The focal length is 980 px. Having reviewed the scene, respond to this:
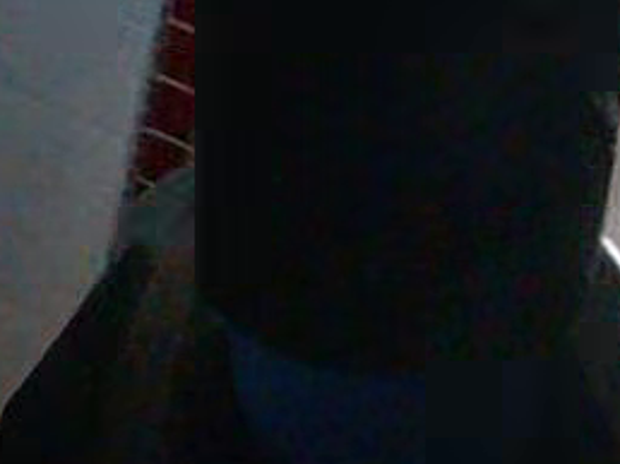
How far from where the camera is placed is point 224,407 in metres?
0.065

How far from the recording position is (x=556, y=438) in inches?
2.63

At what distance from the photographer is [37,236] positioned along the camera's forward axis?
85.7 centimetres

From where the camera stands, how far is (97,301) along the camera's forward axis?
0.072 metres

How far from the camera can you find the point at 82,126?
0.786 m

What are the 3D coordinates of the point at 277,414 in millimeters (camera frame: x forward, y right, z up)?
(65, -2, -12)

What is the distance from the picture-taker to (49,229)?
847 millimetres

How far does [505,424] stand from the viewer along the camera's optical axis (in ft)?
0.216

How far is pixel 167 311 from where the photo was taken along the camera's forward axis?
67 millimetres

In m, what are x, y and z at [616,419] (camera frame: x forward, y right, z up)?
(0.064, 0.020, -0.012)

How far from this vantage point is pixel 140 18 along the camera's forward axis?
721 millimetres

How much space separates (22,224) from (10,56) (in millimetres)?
153

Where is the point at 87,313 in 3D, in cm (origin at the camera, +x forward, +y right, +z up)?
(7.1, -1.6, -0.6)
